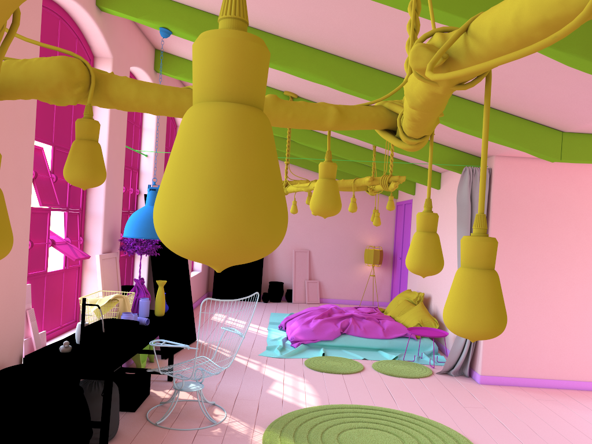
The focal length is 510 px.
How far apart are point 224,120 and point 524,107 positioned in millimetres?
4818

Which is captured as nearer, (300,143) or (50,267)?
(300,143)

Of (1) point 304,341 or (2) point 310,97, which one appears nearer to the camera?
(2) point 310,97

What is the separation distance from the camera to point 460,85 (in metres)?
0.84

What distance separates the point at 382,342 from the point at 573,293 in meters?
2.80

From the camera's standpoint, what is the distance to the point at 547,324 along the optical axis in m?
6.57

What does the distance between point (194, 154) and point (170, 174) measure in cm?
2

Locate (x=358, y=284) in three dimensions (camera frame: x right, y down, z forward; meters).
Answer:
(1.53, 1.38, 12.59)

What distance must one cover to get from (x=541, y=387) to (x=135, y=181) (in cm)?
599

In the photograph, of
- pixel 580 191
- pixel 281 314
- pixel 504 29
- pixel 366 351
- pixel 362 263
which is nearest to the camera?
pixel 504 29

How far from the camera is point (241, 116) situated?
1.19 ft

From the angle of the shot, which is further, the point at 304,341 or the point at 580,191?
the point at 304,341

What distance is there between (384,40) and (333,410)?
11.5 ft

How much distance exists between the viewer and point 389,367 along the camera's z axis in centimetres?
697

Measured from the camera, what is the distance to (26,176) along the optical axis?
12.3 ft

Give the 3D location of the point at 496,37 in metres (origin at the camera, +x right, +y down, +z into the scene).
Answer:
(0.28, -0.26, 0.71)

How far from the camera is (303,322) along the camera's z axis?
27.9ft

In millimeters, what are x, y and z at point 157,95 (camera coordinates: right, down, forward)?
(-363, -347, 1343)

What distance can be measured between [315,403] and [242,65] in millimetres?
5499

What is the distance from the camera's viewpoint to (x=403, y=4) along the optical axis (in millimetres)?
2874

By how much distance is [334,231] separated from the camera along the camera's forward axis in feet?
41.3

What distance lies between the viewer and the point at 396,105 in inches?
62.0

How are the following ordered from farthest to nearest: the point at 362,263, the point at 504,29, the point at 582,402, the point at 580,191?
the point at 362,263 → the point at 580,191 → the point at 582,402 → the point at 504,29
